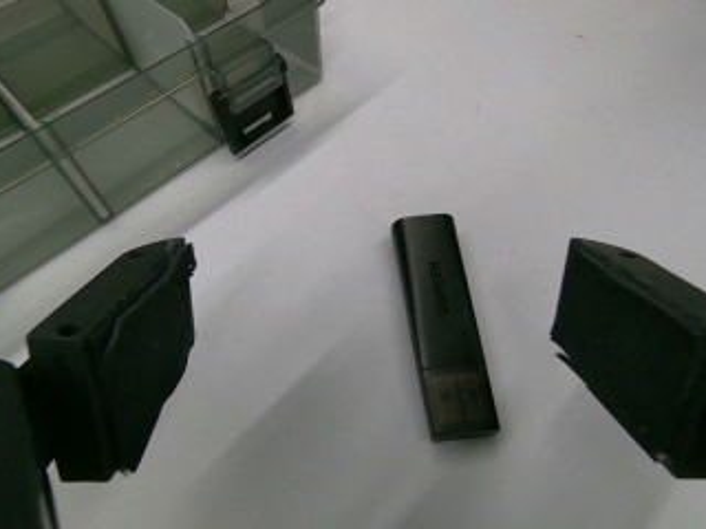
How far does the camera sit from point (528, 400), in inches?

4.8 inches

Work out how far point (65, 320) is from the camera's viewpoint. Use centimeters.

6.7 centimeters

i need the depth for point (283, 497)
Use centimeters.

11.1 centimeters

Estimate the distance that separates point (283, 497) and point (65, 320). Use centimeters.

6.9 centimeters

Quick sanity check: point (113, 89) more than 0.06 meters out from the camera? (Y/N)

Y

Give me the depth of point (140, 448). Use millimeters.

74 millimeters

